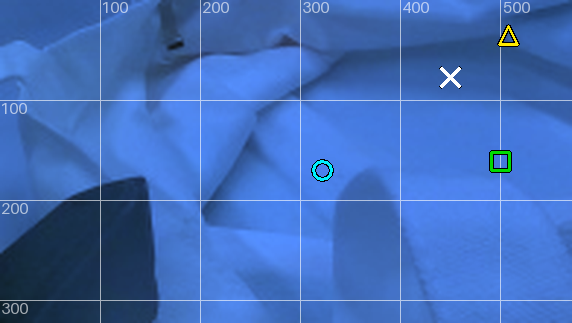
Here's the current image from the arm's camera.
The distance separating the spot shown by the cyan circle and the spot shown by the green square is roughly 70 mm.
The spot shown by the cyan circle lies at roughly 252 mm from the camera.
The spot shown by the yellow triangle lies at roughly 262 mm from the camera.
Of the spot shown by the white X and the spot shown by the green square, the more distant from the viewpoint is the spot shown by the white X.
